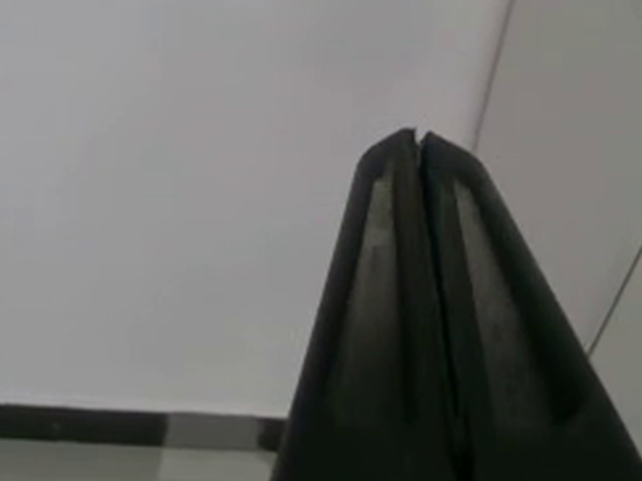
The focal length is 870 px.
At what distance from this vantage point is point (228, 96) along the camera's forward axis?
655 millimetres

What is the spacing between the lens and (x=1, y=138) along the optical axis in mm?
690

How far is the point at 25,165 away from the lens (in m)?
0.710

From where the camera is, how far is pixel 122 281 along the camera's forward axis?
81.5 cm

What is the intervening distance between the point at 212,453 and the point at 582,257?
2.254 ft

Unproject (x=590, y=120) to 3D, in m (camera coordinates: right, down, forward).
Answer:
(0.131, -0.059, 0.414)

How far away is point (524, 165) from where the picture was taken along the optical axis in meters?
0.528

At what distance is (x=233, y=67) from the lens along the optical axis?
24.99 inches

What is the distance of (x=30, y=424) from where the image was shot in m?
0.982

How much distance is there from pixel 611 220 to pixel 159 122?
1.307ft

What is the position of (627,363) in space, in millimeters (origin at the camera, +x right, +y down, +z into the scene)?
(145, 57, 407)

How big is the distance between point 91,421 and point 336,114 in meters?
0.506

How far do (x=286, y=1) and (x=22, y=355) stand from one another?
1.654 feet

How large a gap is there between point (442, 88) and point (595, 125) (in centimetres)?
25.0

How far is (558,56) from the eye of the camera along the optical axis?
0.473 metres

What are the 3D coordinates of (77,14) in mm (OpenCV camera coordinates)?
(-171, -160, 606)

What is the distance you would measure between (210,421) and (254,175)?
0.373 meters

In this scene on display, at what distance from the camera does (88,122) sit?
0.676 metres
